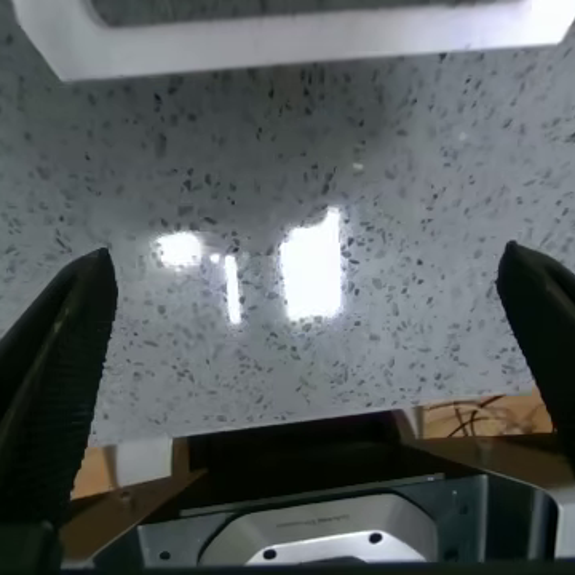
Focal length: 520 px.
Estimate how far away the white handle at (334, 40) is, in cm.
13.2
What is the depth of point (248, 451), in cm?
34.7
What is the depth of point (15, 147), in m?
0.161
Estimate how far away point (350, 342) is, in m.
0.202
